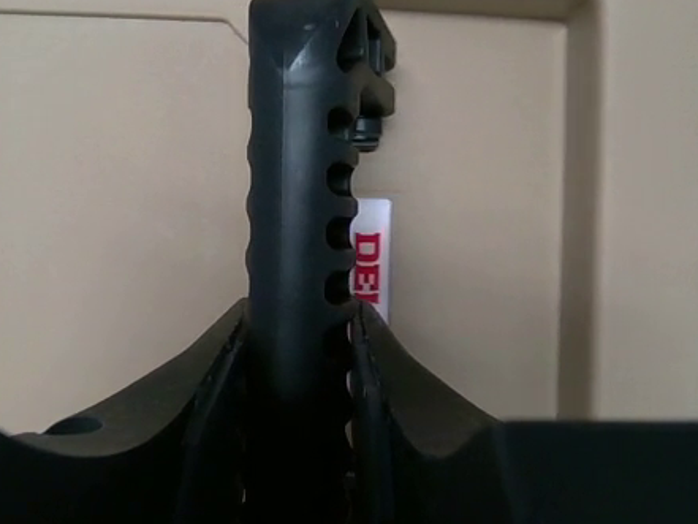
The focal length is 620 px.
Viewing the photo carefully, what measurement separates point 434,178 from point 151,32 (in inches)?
3.24

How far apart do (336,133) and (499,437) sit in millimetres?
91

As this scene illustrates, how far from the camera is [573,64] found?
182 mm

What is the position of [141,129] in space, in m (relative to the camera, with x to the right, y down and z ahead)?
(-0.051, -0.032, 0.149)

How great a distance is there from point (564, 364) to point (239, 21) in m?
0.131

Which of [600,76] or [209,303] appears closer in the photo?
[209,303]

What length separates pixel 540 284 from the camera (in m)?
0.183

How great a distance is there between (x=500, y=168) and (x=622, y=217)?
3.8cm

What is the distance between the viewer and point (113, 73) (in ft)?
0.479

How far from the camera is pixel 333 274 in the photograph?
11.8cm

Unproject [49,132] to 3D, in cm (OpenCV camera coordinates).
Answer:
(-7.2, -3.1, 14.6)

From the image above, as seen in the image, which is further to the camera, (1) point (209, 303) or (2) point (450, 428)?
(1) point (209, 303)

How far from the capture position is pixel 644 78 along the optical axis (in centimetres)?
17.9

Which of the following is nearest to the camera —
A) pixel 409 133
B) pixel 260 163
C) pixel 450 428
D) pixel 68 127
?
pixel 450 428

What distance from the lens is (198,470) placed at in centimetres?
7.8

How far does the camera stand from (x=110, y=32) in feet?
0.475

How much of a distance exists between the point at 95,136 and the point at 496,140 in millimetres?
108

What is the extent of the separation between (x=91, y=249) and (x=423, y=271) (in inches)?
3.42

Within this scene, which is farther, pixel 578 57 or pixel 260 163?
pixel 578 57

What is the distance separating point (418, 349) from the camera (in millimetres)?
173

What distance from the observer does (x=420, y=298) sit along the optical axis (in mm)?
173

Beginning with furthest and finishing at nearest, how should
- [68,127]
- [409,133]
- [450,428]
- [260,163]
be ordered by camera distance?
[409,133], [68,127], [260,163], [450,428]

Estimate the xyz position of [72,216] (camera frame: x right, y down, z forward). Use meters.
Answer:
(-0.067, -0.011, 0.148)
